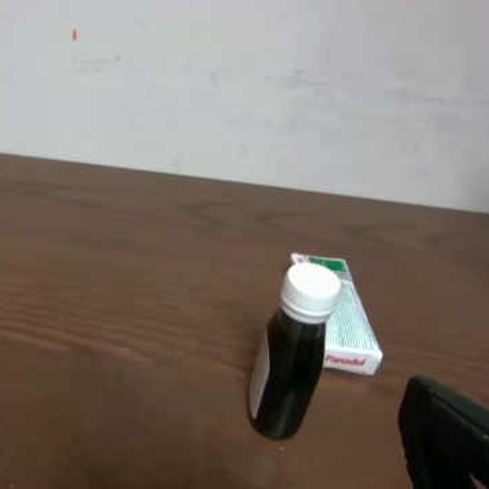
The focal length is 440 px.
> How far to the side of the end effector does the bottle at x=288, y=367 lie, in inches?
My estimate is 2.4in to the right.
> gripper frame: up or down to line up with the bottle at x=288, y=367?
Go down.
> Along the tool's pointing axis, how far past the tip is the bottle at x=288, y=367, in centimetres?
12.1cm along the approach axis.
